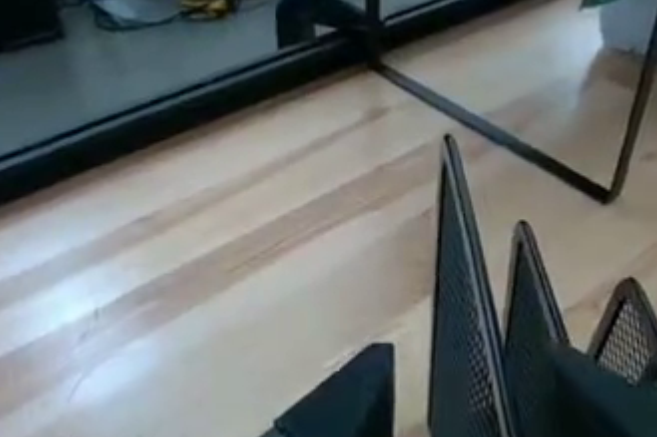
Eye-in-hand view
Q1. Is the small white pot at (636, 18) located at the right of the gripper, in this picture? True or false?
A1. true

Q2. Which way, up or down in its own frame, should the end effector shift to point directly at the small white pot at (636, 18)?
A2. up

